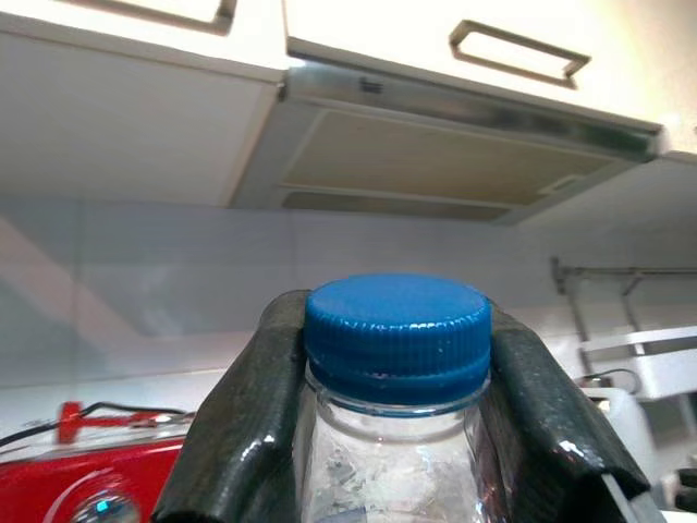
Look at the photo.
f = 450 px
camera distance the point at (99, 501) minus the point at (350, 278) (meters): 0.224
farther item, the point at (325, 312) vs the point at (57, 414): point at (57, 414)
the point at (524, 355) range from camera (meters): 0.071
the point at (49, 316) to the point at (325, 312) dist (meters): 0.590
the point at (49, 316) z distance from camera (meters): 0.532
the point at (513, 31) depth (meters): 0.521
3D dist the point at (513, 31) to the point at (524, 355) (meters): 0.560
